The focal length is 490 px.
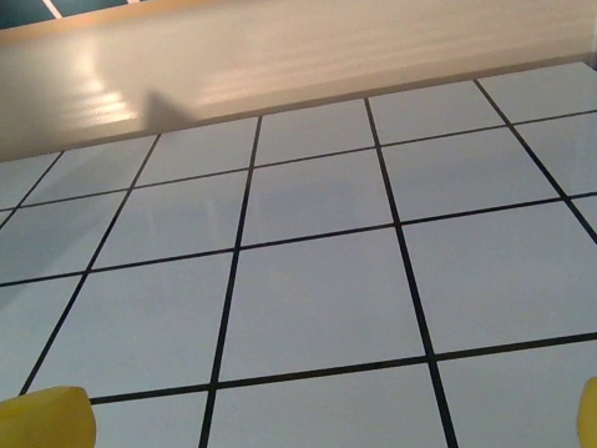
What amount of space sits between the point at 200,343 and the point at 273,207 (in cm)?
11.7

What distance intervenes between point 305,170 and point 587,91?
237 millimetres

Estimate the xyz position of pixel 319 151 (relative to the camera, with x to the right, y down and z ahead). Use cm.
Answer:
(1.7, -5.7, 39.0)

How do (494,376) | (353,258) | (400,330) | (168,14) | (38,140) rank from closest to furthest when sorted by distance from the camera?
(494,376) < (400,330) < (353,258) < (168,14) < (38,140)

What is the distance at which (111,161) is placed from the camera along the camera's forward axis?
45.0 cm

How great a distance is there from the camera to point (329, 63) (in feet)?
1.531

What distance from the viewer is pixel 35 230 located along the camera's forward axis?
37.9 cm

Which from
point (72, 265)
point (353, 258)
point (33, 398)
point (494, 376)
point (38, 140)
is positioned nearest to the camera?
point (33, 398)

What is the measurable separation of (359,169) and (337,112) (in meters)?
0.105

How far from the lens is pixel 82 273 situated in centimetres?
32.1

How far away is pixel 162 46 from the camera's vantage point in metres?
0.463

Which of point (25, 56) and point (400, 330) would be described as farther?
point (25, 56)

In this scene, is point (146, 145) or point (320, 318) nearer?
point (320, 318)

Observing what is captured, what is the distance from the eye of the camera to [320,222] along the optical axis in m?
0.315

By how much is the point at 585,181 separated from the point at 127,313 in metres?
0.284

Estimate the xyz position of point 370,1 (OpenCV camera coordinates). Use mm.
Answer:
(65, -198, 437)

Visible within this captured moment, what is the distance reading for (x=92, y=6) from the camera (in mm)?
445

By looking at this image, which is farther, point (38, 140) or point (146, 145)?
point (38, 140)

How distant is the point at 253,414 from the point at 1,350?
0.160m

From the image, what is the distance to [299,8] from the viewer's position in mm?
442

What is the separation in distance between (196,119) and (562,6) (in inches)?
14.18

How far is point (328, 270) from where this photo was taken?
0.277 m

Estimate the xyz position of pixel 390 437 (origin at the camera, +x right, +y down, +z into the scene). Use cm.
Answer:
(3.6, 8.4, 19.1)
